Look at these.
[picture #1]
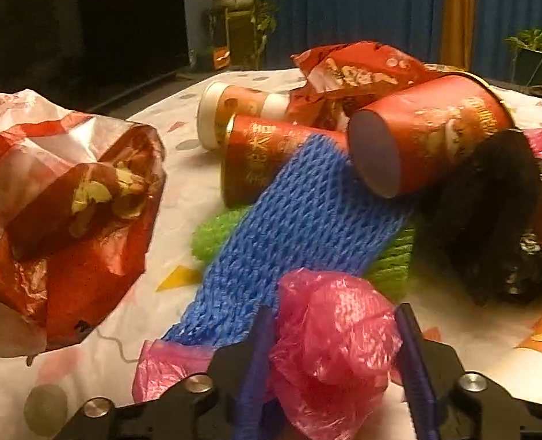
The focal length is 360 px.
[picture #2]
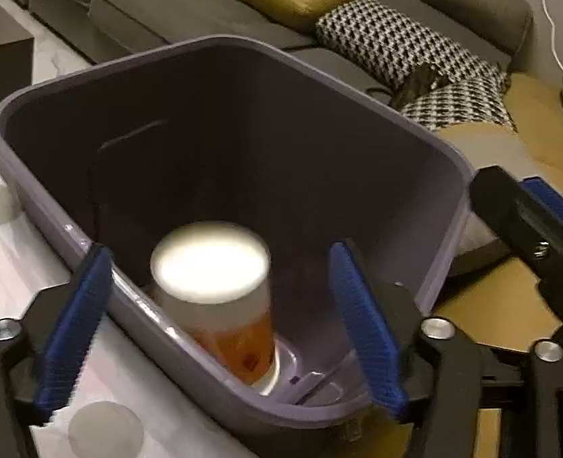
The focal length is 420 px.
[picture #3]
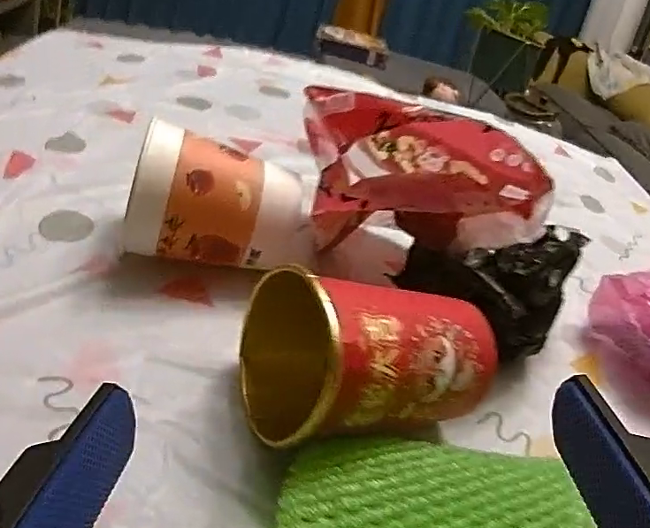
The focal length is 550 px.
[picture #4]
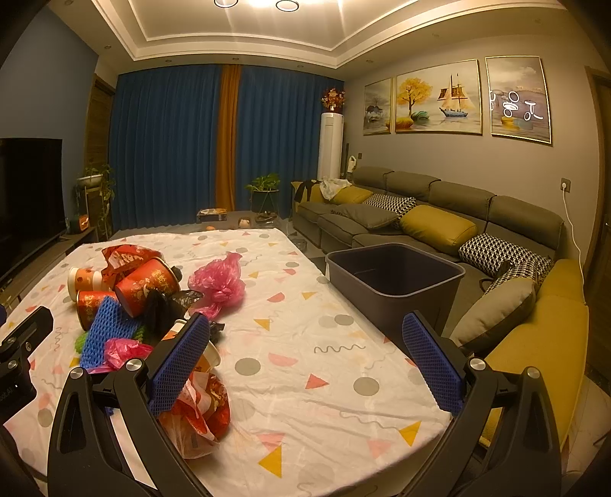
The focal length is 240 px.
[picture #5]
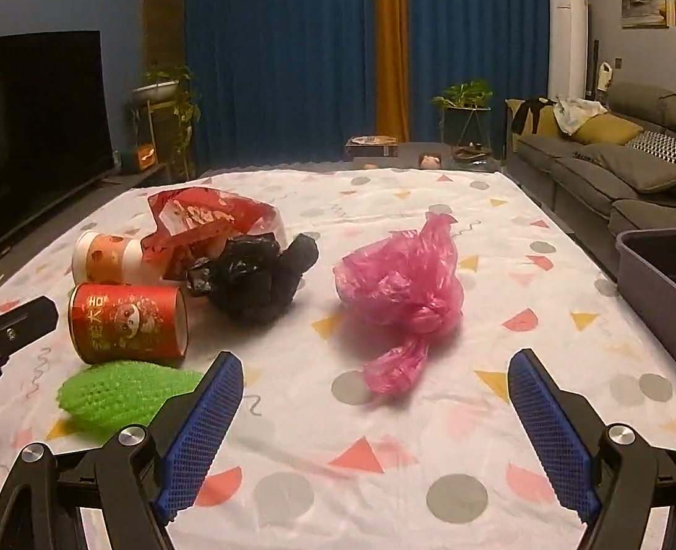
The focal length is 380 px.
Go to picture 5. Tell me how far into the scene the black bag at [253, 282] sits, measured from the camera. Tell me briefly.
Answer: Looks like 28.6 cm.
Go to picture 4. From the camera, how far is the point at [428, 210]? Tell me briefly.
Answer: It's 175.5 cm away.
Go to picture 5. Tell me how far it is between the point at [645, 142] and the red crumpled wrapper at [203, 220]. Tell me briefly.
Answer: Close to 229.1 cm.
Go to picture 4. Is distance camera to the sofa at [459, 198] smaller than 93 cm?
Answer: No
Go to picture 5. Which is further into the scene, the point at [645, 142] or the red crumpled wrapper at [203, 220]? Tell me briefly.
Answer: Farther: the point at [645, 142]
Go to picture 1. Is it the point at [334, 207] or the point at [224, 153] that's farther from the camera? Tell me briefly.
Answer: It's the point at [224, 153].
